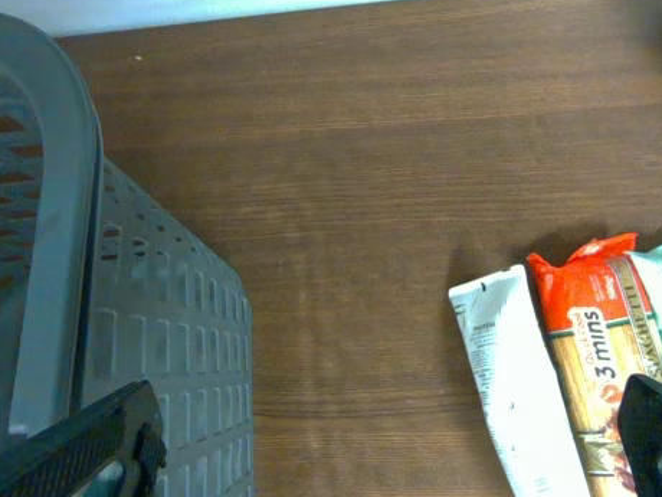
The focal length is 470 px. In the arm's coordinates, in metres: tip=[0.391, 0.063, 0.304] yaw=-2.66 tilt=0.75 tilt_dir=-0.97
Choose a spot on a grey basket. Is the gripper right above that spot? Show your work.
Grey basket: pixel (53, 329)
Going straight down, the gripper lands at: (430, 384)
Offset right in the picture ≈ -0.103 m
Offset up in the picture ≈ 0.018 m
Picture right, in the arm's axes = (cos(yaw), sin(yaw)) = (cos(-2.66), sin(-2.66)) = (-0.886, -0.463)
Picture up, in the arm's axes = (-sin(yaw), cos(yaw)) = (0.463, -0.886)
Move = offset right × picture right + offset up × picture up = -0.103 × (-0.886, -0.463) + 0.018 × (0.463, -0.886) = (0.100, 0.032) m
New position = tip + move = (0.391, 0.063) + (0.100, 0.032) = (0.491, 0.095) m
Length of the move = √(0.100² + 0.032²) = 0.105 m
Lined up (within 0.02 m)? 0.105 ≥ 0.02, so no
